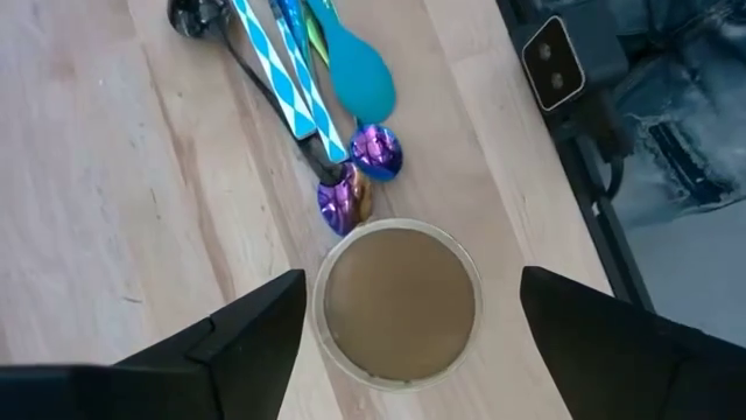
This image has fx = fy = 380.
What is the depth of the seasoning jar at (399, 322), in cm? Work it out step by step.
Actual size ≈ 5.5 cm
Edges: (388, 218), (407, 391)
Size in the image = √((407 − 388)² + (391 − 218)²) = 174 px
Distance from the camera = focal length × actual size / size in the image = 380 × 5.5 / 174 = 12.0 cm
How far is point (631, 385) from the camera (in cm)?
6.6
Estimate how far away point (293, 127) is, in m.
0.226
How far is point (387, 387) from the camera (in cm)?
11.9
